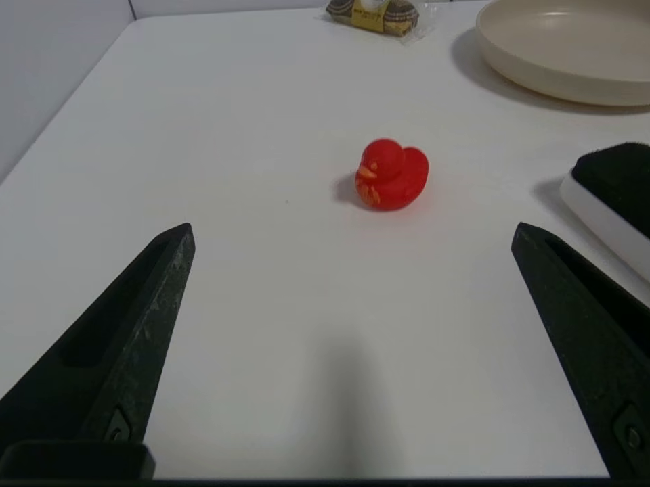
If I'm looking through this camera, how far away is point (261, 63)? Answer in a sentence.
Along the camera's viewing axis, point (261, 63) is 0.438 m out.
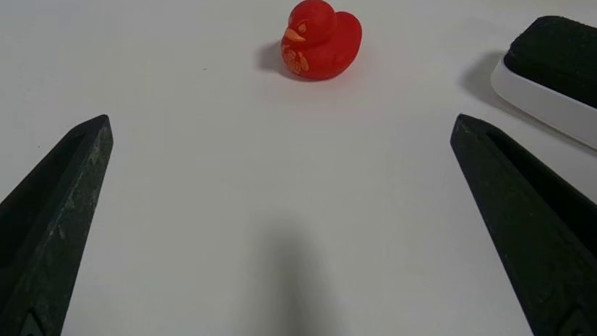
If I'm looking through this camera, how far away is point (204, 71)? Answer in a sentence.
Along the camera's viewing axis, point (204, 71) is 0.274 m out.
